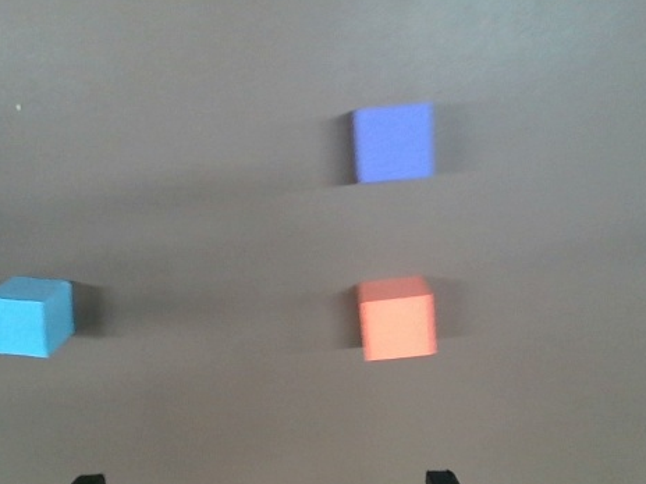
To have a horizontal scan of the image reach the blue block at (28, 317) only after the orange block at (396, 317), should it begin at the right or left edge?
right

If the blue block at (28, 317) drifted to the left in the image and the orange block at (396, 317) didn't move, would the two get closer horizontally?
no

